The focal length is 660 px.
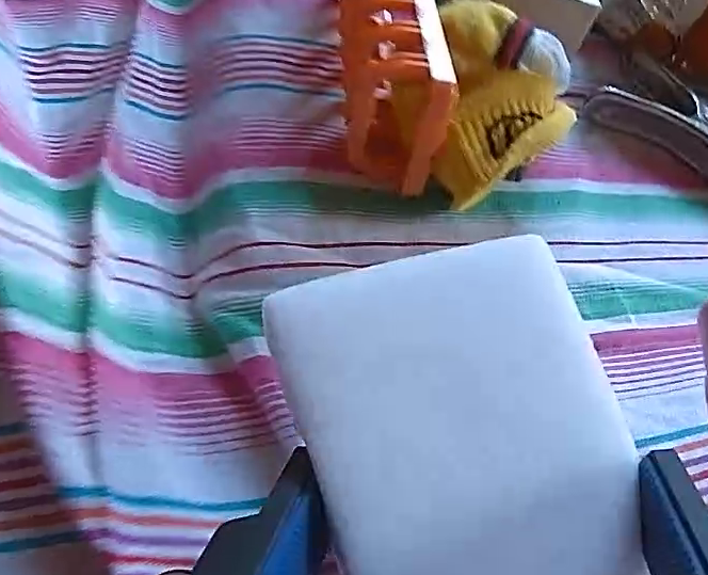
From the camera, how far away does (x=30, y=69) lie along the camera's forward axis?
0.224 meters

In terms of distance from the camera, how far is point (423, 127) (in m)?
0.191

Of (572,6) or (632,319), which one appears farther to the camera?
(572,6)

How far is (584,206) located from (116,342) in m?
0.170

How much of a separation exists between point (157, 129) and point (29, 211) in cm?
6.4

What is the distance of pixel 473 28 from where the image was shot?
0.664 ft

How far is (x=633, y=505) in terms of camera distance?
0.344 feet

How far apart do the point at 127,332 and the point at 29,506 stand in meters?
0.055

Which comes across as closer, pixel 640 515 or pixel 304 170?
pixel 640 515

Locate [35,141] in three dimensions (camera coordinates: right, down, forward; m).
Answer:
(-0.111, -0.048, 0.202)

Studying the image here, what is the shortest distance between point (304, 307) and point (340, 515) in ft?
0.124

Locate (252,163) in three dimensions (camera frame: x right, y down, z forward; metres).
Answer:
(-0.034, -0.040, 0.213)

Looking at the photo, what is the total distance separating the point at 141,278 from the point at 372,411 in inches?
4.08

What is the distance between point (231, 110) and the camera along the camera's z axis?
0.227m

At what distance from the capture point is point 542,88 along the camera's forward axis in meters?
0.206

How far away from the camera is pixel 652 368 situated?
19.5cm

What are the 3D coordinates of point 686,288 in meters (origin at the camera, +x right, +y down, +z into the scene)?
(0.121, 0.000, 0.219)

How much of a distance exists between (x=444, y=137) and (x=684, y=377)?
111 mm

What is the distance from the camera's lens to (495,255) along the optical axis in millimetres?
126

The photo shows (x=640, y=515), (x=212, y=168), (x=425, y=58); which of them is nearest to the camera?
(x=640, y=515)

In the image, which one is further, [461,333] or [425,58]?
[425,58]

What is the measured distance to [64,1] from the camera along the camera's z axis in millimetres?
249

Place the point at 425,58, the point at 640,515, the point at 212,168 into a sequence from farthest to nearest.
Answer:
the point at 212,168, the point at 425,58, the point at 640,515
